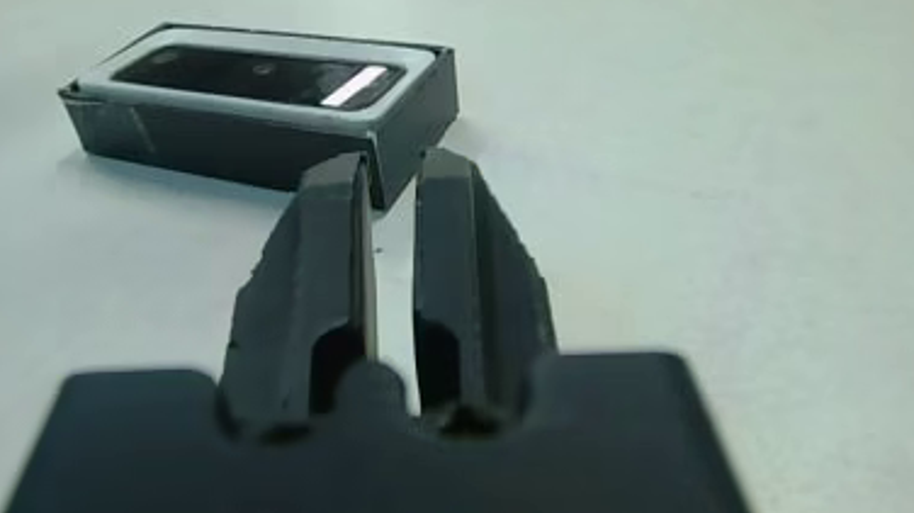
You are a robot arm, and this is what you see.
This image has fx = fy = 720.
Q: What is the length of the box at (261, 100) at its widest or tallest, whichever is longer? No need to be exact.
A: 11 cm
